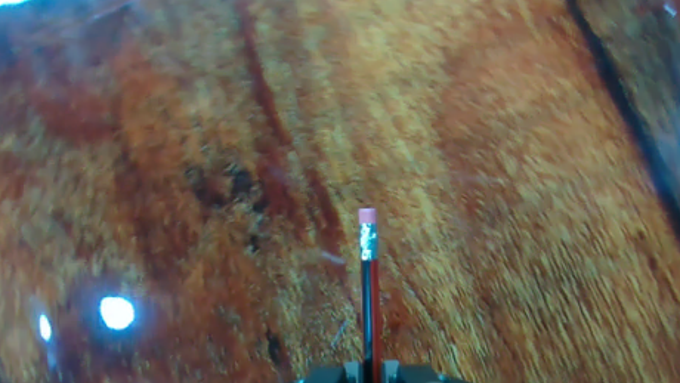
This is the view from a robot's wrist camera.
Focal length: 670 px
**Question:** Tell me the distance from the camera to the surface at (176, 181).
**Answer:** about 355 millimetres

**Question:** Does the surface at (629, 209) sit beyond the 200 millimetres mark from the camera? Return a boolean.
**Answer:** true

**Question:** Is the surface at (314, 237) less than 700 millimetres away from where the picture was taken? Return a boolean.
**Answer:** true

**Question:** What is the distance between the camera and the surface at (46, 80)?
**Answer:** about 364 millimetres

